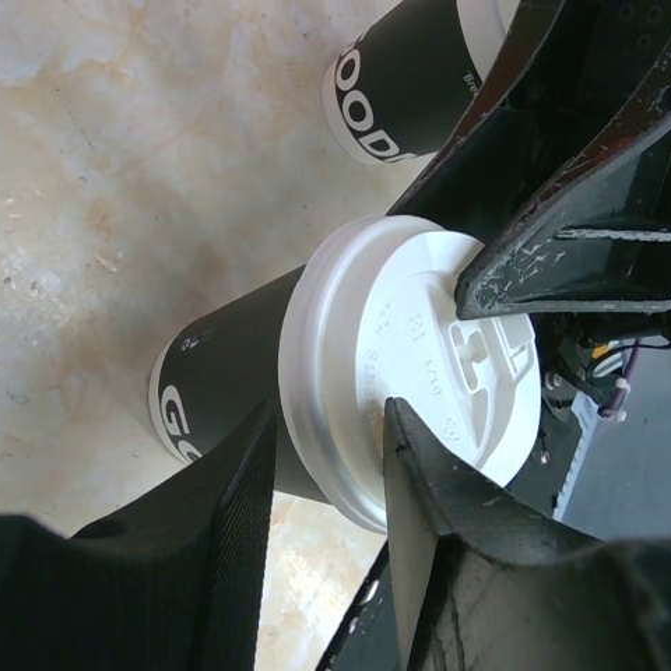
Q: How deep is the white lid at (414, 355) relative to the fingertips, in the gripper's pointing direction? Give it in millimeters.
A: 16 mm in the pointing direction.
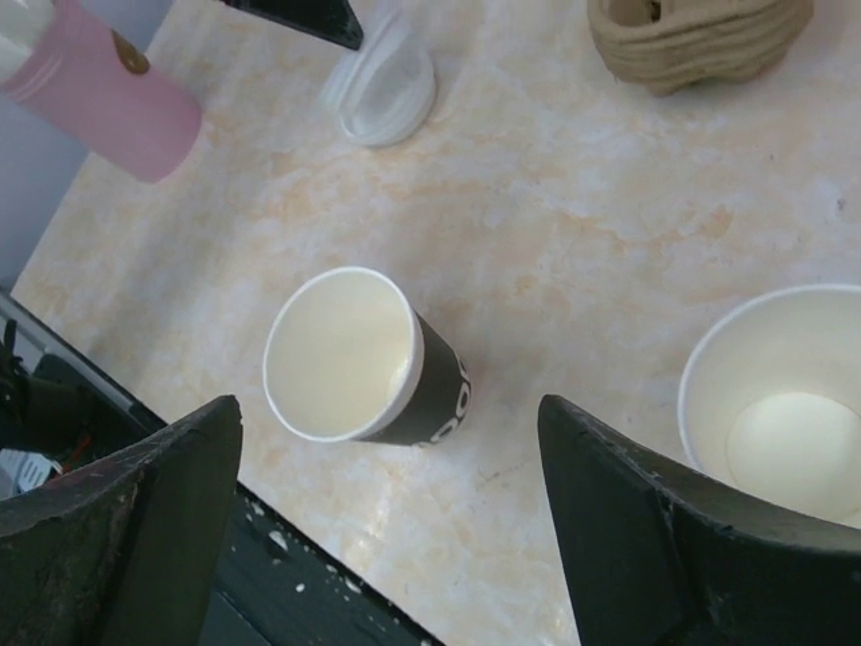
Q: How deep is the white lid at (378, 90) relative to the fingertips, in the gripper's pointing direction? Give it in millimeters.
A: 330 mm in the pointing direction.
